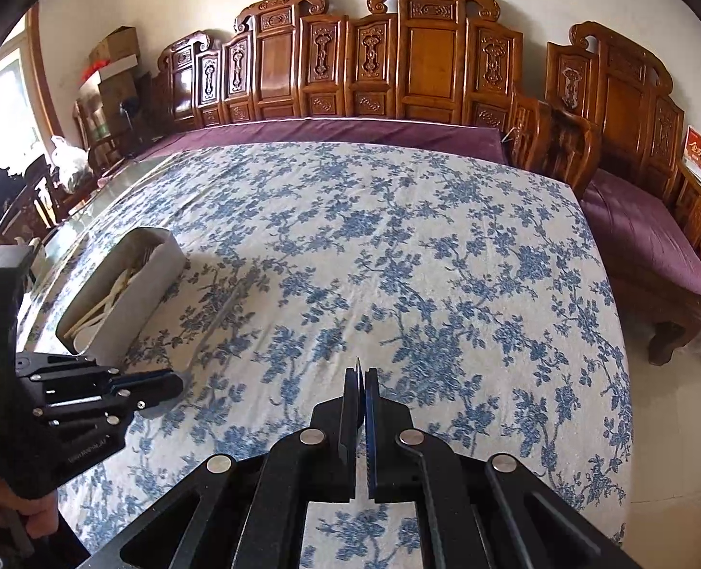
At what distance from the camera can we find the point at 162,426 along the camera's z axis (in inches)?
8.47

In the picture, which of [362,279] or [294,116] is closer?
[362,279]

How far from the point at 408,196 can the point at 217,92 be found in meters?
1.478

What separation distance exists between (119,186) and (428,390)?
1.002 metres

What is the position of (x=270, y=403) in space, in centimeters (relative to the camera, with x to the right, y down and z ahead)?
(-6.9, 9.9, 23.0)

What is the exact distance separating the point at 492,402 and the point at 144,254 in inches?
19.29

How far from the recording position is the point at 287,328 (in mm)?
282

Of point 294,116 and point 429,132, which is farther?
point 294,116

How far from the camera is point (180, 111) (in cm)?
139.1

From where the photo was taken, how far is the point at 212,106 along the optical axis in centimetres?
130.3

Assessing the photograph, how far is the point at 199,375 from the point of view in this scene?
252 millimetres

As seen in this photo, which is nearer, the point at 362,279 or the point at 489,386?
the point at 489,386

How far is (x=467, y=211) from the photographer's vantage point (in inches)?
15.41

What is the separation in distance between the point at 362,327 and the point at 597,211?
0.688m

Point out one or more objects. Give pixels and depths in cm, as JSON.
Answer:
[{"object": "carved wooden bench", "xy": [410, 68], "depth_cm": 92.2}, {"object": "box", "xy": [141, 289], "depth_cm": 28.8}]

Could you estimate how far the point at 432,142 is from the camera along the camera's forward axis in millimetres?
840

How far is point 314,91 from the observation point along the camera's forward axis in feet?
3.633

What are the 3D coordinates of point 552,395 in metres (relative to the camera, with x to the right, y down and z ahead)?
(0.180, 0.097, 0.206)
